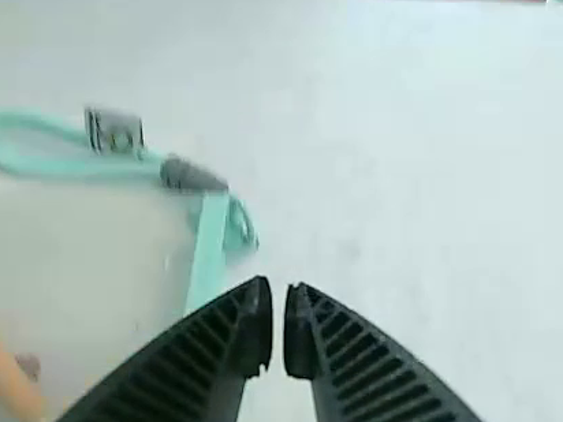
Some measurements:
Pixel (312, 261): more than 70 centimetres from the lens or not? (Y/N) N
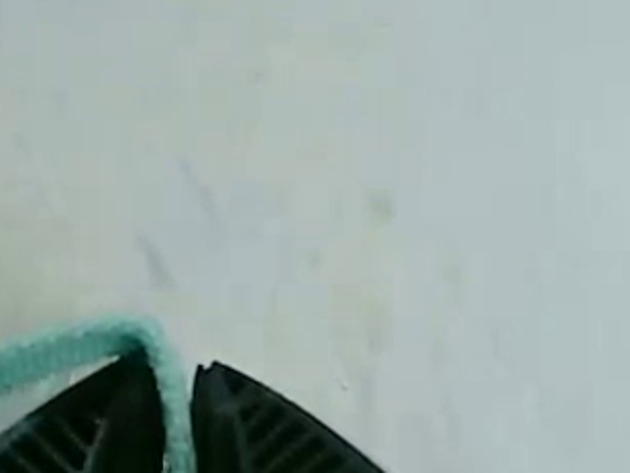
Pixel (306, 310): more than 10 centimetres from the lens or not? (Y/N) Y
